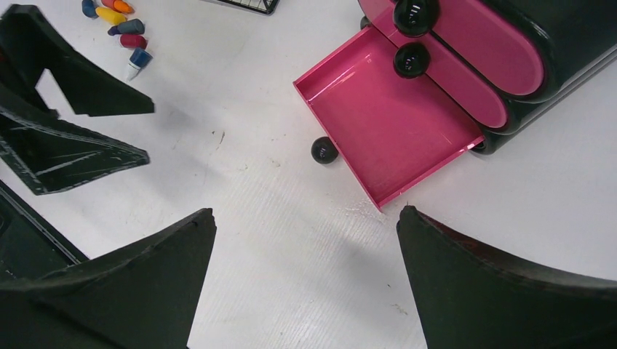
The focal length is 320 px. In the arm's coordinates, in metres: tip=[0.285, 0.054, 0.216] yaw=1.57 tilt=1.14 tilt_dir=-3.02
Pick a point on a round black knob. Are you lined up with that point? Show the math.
Round black knob: pixel (414, 14)
Spot straight below the gripper: (356, 237)
Offset right in the image ≈ 0.063 m
Offset up in the image ≈ 0.136 m
Image right, in the arm's axes = (cos(yaw), sin(yaw)) = (cos(1.57), sin(1.57)) = (0.001, 1.000)
Image up, in the arm's axes = (-sin(yaw), cos(yaw)) = (-1.000, 0.001)
Move = offset right × image right + offset up × image up = 0.063 × (0.001, 1.000) + 0.136 × (-1.000, 0.001) = (-0.136, 0.063) m
New position = tip + move = (0.285, 0.054) + (-0.136, 0.063) = (0.149, 0.117) m
Length of the move = √((-0.136)² + 0.063²) = 0.150 m
Lined up (within 0.02 m)? 0.150 ≥ 0.02, so no
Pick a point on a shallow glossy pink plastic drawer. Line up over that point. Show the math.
Shallow glossy pink plastic drawer: pixel (399, 129)
Spot straight below the gripper: (356, 237)
Offset right in the image ≈ 0.054 m
Offset up in the image ≈ 0.116 m
Image right, in the arm's axes = (cos(yaw), sin(yaw)) = (cos(1.57), sin(1.57)) = (0.001, 1.000)
Image up, in the arm's axes = (-sin(yaw), cos(yaw)) = (-1.000, 0.001)
Move = offset right × image right + offset up × image up = 0.054 × (0.001, 1.000) + 0.116 × (-1.000, 0.001) = (-0.116, 0.054) m
New position = tip + move = (0.285, 0.054) + (-0.116, 0.054) = (0.169, 0.108) m
Length of the move = √((-0.116)² + 0.054²) = 0.128 m
Lined up before the move (within 0.02 m)? 0.128 ≥ 0.02, so no
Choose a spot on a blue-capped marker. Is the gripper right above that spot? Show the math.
Blue-capped marker: pixel (140, 59)
Spot straight below the gripper: (356, 237)
Offset right in the image ≈ -0.308 m
Offset up in the image ≈ 0.264 m
Image right, in the arm's axes = (cos(yaw), sin(yaw)) = (cos(1.57), sin(1.57)) = (0.001, 1.000)
Image up, in the arm's axes = (-sin(yaw), cos(yaw)) = (-1.000, 0.001)
Move = offset right × image right + offset up × image up = -0.308 × (0.001, 1.000) + 0.264 × (-1.000, 0.001) = (-0.264, -0.308) m
New position = tip + move = (0.285, 0.054) + (-0.264, -0.308) = (0.021, -0.254) m
Length of the move = √((-0.264)² + (-0.308)²) = 0.406 m
Lined up (within 0.02 m)? 0.406 ≥ 0.02, so no
